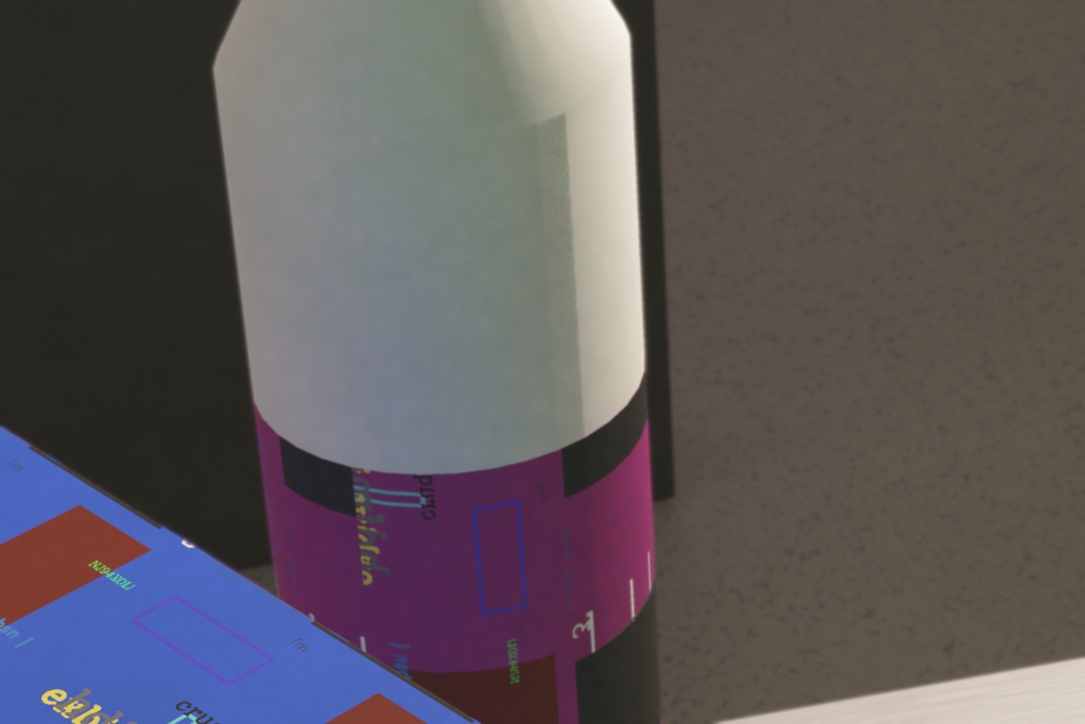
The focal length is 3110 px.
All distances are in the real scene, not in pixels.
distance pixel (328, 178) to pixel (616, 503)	10.7 centimetres
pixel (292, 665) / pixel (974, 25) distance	229.7 centimetres
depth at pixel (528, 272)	63.8 centimetres
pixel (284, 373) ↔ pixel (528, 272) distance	6.1 centimetres
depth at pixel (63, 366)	195.0 centimetres
